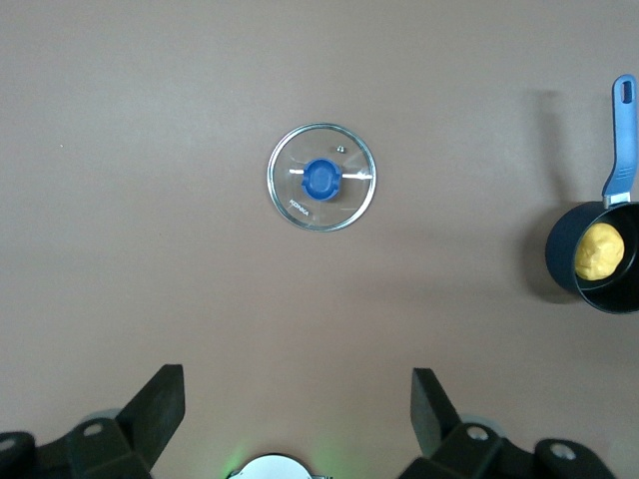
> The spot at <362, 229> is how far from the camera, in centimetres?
63.9 centimetres.
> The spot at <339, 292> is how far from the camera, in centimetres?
65.9 centimetres.
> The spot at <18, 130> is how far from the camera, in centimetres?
60.8 centimetres.
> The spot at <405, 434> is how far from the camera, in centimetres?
70.9 centimetres.
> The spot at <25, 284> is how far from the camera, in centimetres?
65.5 centimetres.
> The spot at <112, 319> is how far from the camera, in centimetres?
66.7 centimetres.
